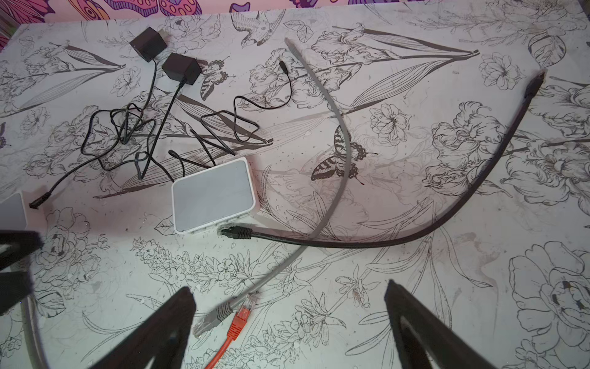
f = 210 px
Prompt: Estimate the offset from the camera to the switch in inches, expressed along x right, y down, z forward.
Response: -3.7, 0.8, 10.2

